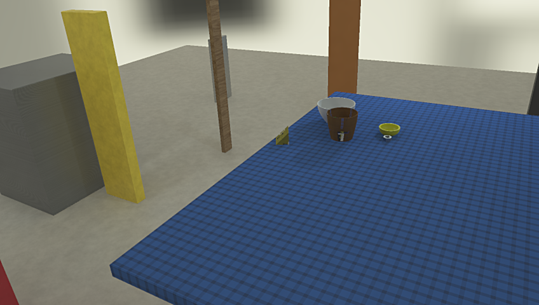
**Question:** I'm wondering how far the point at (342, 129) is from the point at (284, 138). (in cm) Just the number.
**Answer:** 15.6

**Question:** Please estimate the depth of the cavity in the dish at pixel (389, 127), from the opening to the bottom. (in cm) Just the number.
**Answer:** 1.4

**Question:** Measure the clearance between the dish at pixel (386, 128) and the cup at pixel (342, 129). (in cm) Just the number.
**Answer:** 7.2

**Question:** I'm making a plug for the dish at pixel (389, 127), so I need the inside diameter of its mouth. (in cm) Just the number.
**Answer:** 5.0

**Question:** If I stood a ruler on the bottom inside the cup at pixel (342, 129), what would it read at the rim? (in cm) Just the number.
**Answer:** 7.1

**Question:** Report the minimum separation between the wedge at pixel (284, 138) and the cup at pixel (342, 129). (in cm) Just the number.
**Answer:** 10.9

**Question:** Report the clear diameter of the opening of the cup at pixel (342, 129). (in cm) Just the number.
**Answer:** 8.1

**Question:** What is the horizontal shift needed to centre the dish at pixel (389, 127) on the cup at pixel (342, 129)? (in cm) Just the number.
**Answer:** 13.6

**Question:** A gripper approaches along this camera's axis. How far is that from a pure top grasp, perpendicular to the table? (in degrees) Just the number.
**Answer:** 64

